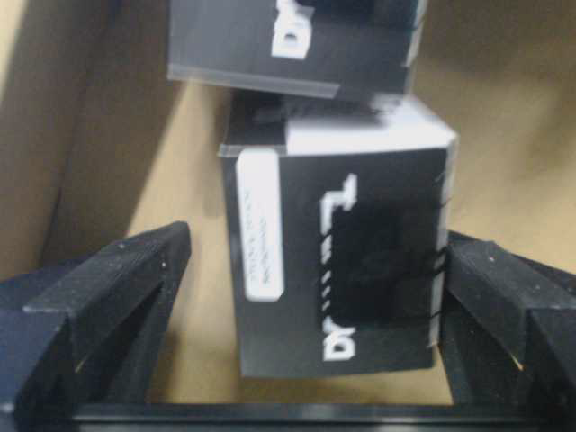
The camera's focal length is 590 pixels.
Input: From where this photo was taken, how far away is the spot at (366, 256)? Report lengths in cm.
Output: 11.4cm
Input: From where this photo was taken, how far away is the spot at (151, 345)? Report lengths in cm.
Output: 12.9cm
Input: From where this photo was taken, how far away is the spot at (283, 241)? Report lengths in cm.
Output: 11.2cm
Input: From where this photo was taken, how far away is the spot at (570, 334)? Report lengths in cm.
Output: 8.2cm
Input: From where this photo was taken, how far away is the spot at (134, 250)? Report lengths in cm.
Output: 12.4cm
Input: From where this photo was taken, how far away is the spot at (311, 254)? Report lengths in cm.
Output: 11.3cm
